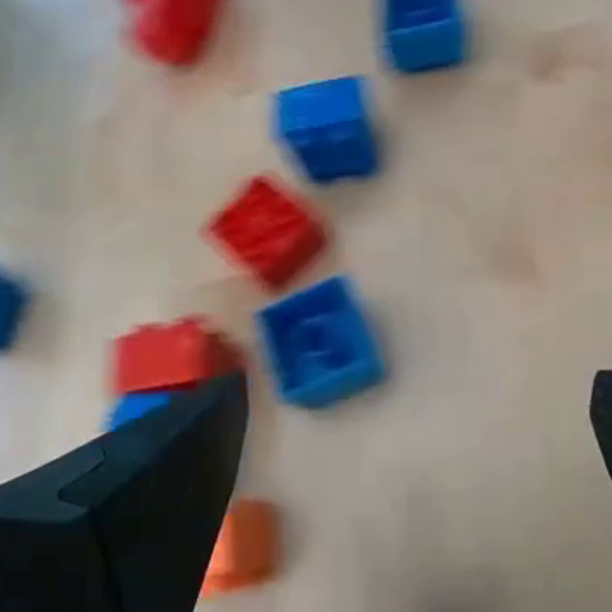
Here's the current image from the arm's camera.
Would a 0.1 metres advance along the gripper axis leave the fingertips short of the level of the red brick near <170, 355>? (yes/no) no
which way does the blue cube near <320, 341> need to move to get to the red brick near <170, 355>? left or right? left
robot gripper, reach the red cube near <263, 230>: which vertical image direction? up
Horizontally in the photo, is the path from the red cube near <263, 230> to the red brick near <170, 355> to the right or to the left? left
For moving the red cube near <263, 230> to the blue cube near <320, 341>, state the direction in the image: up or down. down
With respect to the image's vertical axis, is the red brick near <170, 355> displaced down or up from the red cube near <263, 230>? down
